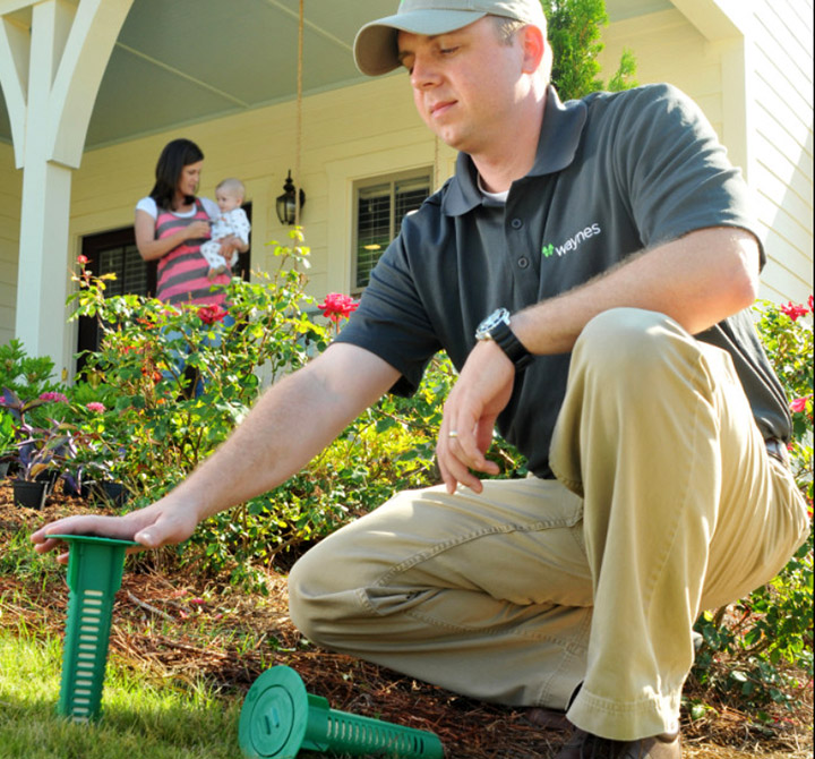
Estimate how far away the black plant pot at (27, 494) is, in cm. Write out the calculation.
Edges: (13, 494), (46, 494)
Physical size ≈ 12.2 cm
Size in pixels = 46 − 13 = 33 px
Focal length ≈ 1040 px
Depth = focal length × physical size ÷ size in pixels = 1040 × 12.2 ÷ 33 = 384.5 cm
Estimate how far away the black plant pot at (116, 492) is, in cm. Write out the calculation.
Edges: (102, 493), (129, 493)
Physical size ≈ 10.2 cm
Size in pixels = 129 − 102 = 27 px
Depth = focal length × physical size ÷ size in pixels = 1040 × 10.2 ÷ 27 = 392.9 cm
